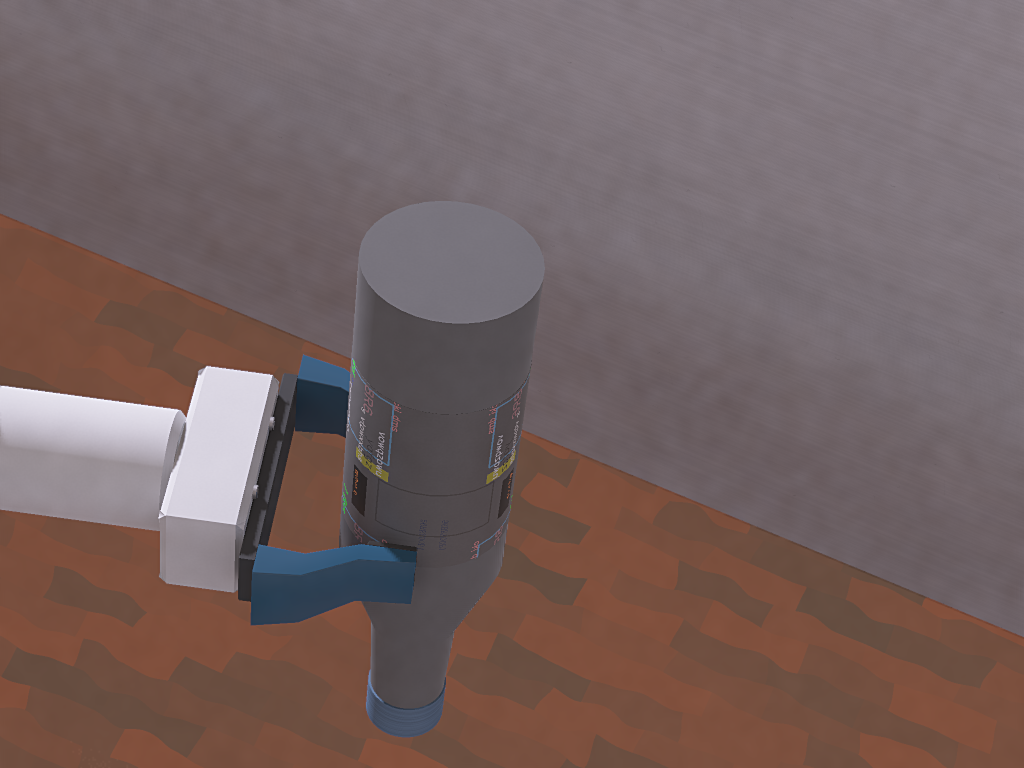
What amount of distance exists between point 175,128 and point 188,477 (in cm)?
58.6

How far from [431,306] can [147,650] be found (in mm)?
424

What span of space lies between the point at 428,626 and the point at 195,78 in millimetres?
548

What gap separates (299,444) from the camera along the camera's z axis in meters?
1.145

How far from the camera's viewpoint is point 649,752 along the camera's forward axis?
1.073m

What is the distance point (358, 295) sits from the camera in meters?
0.740

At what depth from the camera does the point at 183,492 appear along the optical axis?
2.583 ft

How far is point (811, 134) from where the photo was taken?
42.87 inches

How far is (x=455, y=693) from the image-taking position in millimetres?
1084

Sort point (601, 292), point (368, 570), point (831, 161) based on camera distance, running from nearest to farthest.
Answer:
1. point (368, 570)
2. point (831, 161)
3. point (601, 292)

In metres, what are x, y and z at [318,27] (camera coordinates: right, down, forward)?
(-0.100, -0.185, 1.192)

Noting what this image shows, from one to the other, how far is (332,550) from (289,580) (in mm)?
19

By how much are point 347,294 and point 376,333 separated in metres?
0.692

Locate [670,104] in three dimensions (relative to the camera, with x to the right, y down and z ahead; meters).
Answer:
(0.077, -0.136, 1.117)

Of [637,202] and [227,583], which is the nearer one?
[227,583]

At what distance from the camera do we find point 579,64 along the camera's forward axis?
1.122 m

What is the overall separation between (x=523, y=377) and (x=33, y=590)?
0.429m

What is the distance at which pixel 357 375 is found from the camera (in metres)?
0.758

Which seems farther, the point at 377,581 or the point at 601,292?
the point at 601,292

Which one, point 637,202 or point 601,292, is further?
point 601,292

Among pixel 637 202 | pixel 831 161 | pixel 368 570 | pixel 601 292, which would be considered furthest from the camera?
pixel 601 292

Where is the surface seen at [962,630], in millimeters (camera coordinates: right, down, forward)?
(217, 119, 1108)

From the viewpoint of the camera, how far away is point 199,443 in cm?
80.5
